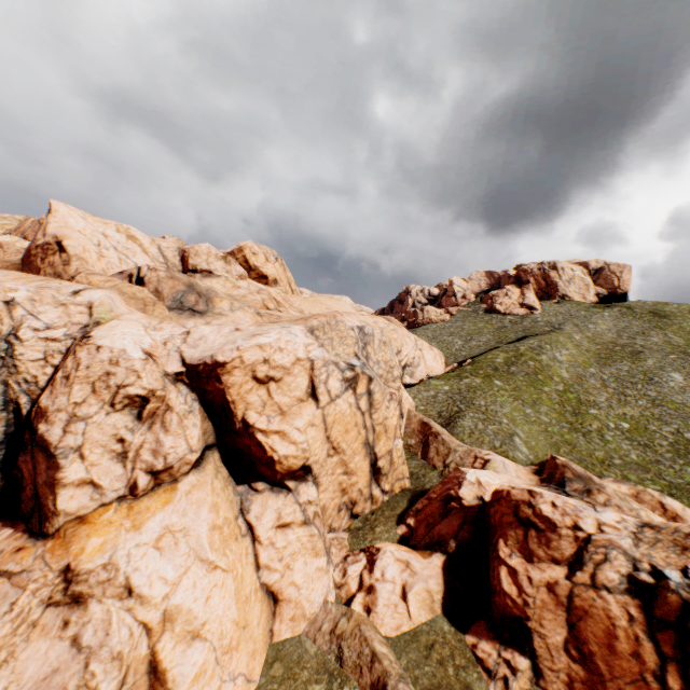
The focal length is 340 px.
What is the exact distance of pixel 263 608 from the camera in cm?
1798

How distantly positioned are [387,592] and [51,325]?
85.1 ft

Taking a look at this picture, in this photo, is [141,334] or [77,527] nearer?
[77,527]

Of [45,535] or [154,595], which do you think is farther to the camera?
[45,535]

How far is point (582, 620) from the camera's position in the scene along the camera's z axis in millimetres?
15562

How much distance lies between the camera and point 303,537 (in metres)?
20.3

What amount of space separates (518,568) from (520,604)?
1.64m

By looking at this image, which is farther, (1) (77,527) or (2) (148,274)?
(2) (148,274)

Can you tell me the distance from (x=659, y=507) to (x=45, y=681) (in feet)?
120

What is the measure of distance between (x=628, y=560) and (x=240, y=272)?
43.2 meters

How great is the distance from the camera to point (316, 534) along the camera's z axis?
20594mm

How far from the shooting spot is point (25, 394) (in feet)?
66.5

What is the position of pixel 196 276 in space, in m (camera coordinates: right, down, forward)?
(-14.60, -6.74, 33.97)

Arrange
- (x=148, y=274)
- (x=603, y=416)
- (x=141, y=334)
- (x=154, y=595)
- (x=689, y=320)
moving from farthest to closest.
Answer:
(x=689, y=320)
(x=603, y=416)
(x=148, y=274)
(x=141, y=334)
(x=154, y=595)

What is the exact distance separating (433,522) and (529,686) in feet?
30.8

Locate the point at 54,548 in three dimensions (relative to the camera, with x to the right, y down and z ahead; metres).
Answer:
(-12.82, 8.96, 15.22)

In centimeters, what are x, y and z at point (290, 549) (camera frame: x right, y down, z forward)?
(-312, 1170, 1975)

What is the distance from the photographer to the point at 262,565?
18984 mm

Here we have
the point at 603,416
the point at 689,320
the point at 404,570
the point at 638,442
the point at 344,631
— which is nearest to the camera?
the point at 344,631

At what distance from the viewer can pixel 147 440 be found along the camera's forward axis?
61.1 feet

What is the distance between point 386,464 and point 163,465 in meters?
16.7

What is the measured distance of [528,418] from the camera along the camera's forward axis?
40.0 meters

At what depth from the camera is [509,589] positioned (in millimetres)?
17469
